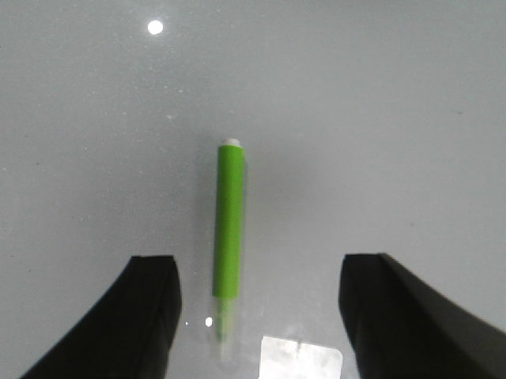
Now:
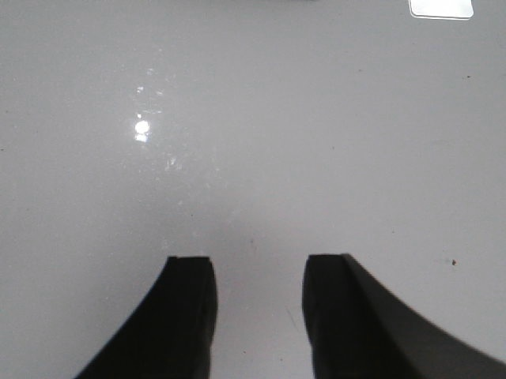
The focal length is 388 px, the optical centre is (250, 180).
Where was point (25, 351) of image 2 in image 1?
out of view
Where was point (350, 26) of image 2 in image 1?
[463, 36]
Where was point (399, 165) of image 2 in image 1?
[494, 254]
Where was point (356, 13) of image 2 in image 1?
[474, 15]
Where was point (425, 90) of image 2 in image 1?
out of view
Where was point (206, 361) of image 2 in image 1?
on the gripper
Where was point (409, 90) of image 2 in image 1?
out of view
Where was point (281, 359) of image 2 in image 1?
out of view
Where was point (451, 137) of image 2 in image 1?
out of view
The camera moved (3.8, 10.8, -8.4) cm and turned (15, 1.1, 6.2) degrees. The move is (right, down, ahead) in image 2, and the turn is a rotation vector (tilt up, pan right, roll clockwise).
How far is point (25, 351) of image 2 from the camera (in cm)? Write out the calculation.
Match in image 1: out of view, so can't triangulate
Estimated depth ≈ 26.3 cm
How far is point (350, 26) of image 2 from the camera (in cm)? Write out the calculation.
Match in image 1: (463, 36)
Lens distortion: small
With the camera's turn undone = (463, 36) rotated by (-15, -1.1, -6.2) degrees = (430, 125)
Disparity in y = 125 - 26 = 99 px
Pixels from centre = 125 - 180 = -55 px
Depth = (focal length * move down - pixels from centre * move ahead) / disparity = (388 * 10.8 - (-55) * (-8.4)) / 99 = (4190.4 - 462) / 99 = 3728.4 / 99 = 37.7 cm
